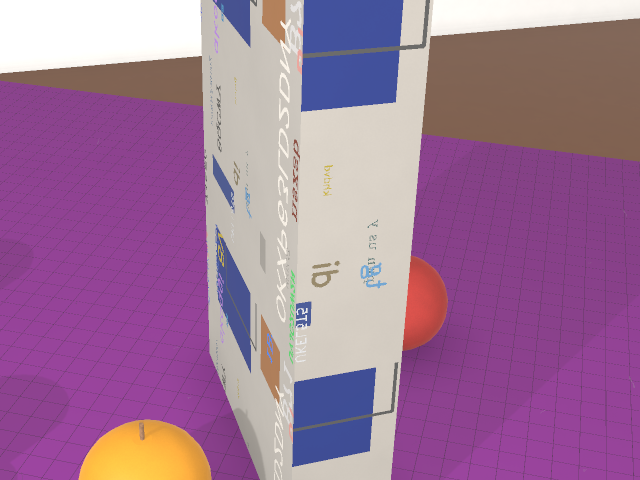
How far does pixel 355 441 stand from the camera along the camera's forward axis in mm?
533

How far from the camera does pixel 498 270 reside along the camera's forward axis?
32.65 inches

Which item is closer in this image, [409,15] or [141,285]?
[409,15]

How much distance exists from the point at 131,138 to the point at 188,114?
0.271 ft

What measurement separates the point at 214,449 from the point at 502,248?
339 millimetres

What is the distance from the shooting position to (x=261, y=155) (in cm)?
50.3

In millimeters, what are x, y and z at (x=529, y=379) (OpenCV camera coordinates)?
(145, 96, 705)

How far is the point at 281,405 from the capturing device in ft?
1.746

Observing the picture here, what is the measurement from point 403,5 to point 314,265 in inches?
4.91

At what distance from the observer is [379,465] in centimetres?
54.8

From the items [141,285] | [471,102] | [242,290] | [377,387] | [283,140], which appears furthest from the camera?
[471,102]

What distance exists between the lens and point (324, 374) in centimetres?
50.4

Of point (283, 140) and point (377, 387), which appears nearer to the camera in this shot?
point (283, 140)

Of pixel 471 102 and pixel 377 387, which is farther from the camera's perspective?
pixel 471 102

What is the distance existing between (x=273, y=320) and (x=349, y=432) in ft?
0.231

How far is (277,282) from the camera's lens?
506mm

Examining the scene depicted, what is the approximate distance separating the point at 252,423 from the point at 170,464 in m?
0.086

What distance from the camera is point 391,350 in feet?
1.675

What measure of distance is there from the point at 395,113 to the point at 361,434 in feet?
0.590

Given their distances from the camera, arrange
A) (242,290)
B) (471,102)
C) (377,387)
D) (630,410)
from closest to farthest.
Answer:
(377,387) → (242,290) → (630,410) → (471,102)

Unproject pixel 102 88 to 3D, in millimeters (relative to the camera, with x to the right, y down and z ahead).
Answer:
(-685, -477, 3211)

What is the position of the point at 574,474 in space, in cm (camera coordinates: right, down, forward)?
(15.6, 14.3, 62.4)

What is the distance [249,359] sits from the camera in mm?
593
